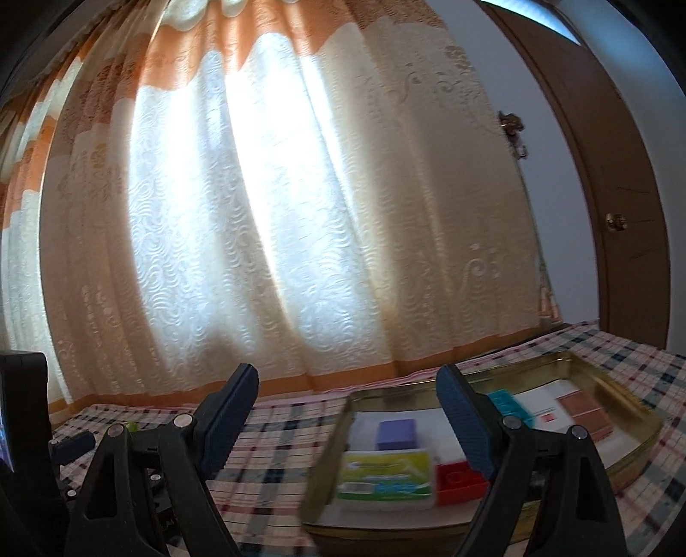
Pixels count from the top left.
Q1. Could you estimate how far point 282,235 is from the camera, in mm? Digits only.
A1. 387

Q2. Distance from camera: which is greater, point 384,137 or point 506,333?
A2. point 506,333

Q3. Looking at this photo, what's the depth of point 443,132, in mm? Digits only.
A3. 356

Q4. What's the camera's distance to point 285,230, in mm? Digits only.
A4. 385

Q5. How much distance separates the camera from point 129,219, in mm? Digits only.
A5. 353

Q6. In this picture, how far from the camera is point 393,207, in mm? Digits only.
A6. 388

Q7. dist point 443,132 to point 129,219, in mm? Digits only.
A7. 581

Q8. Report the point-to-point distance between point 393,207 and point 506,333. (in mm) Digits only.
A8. 312

